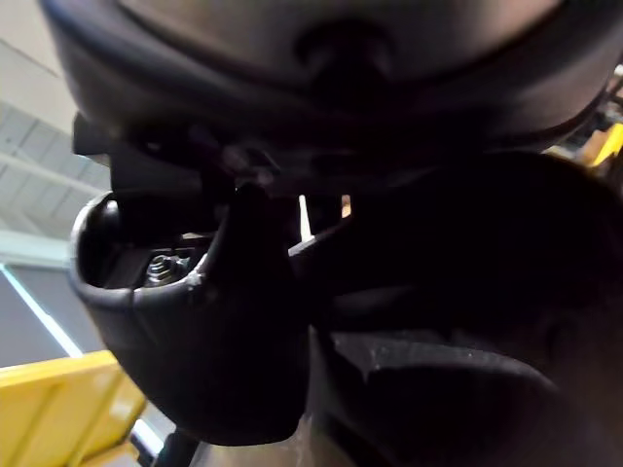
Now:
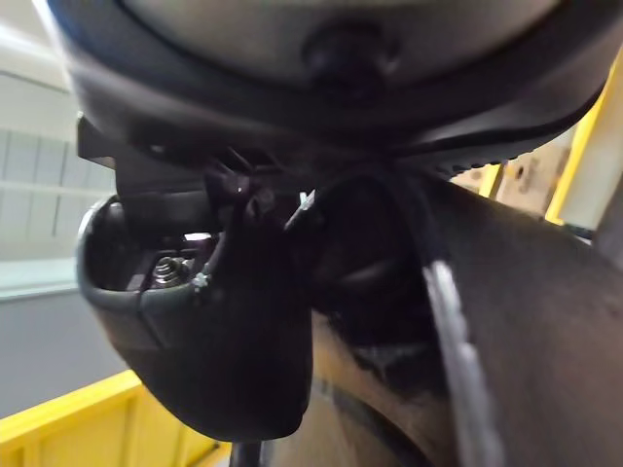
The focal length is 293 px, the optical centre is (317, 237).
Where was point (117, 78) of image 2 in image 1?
moved
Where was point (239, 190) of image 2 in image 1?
moved
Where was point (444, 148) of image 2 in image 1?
on the gripper
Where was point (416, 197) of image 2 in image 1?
moved
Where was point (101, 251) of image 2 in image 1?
on the gripper
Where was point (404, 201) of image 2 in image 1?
moved
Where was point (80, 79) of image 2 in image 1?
moved
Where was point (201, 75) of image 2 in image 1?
moved
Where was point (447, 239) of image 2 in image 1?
moved
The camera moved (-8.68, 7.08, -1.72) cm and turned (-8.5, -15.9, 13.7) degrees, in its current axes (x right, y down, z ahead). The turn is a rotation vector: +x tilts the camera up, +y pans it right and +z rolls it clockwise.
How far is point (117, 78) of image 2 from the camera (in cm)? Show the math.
Match in image 1: it moved, so can't triangulate
Depth: about 4.7 cm
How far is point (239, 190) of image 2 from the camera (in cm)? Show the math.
Match in image 1: it moved, so can't triangulate
Depth: about 6.5 cm
